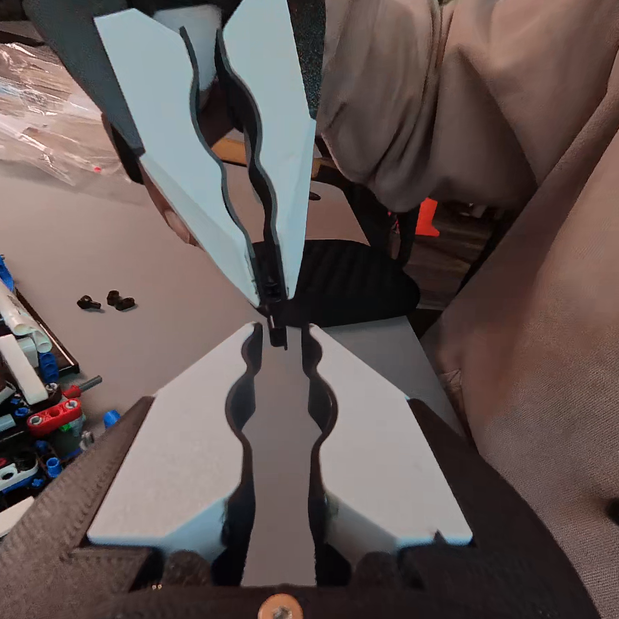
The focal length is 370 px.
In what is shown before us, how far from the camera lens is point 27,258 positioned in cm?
30.0

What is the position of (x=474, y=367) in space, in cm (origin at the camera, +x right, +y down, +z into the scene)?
(11.8, 4.5, 27.6)

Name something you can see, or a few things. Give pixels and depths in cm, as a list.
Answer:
- connector [276, 336]: 14.7 cm
- grey table [151, 254]: 35.5 cm
- black chair seat [349, 278]: 36.7 cm

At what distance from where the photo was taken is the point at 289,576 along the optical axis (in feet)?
0.513

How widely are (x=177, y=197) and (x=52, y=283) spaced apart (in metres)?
0.217

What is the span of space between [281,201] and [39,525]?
11.8 cm

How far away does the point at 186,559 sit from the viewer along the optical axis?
5.3 cm

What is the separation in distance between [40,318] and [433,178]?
326 mm

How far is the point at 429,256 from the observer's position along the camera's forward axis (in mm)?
2559

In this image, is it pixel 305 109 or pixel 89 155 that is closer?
pixel 305 109

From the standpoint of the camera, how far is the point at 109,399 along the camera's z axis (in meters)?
0.211

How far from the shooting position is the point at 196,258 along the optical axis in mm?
368

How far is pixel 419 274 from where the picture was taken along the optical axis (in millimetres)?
2280

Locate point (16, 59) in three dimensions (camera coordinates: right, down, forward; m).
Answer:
(-0.367, -0.306, 0.494)

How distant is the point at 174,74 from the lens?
0.132 metres

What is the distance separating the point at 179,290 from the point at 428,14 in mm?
271

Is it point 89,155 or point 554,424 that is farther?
point 89,155

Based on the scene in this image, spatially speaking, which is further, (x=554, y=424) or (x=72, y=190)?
(x=72, y=190)
